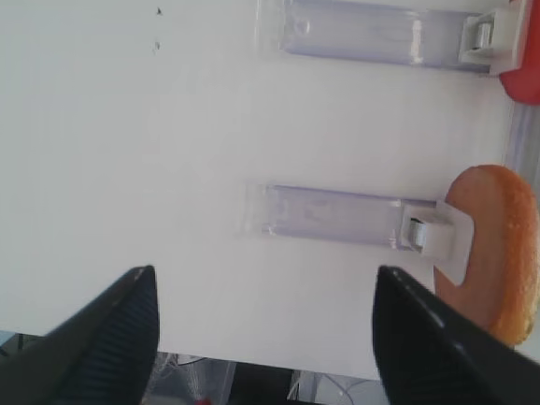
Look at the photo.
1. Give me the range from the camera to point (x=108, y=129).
29.6 cm
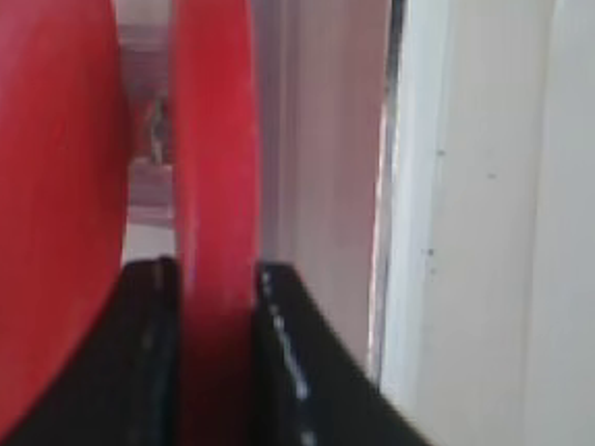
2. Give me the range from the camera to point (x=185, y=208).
10.5 cm
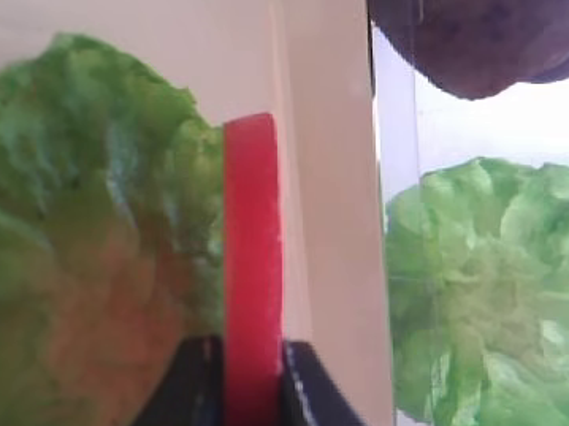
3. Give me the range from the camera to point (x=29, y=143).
13.9 cm
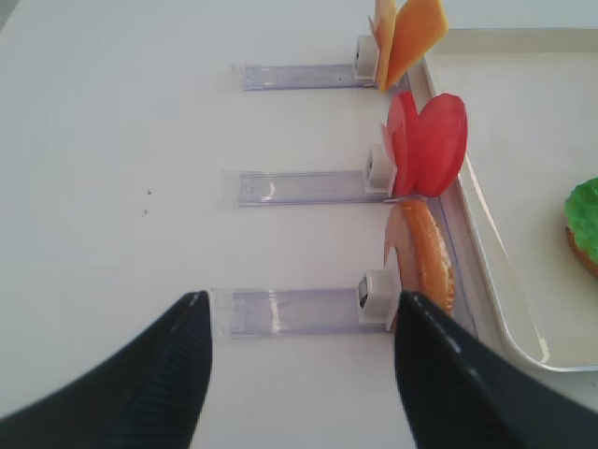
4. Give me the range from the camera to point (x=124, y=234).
36.9 cm
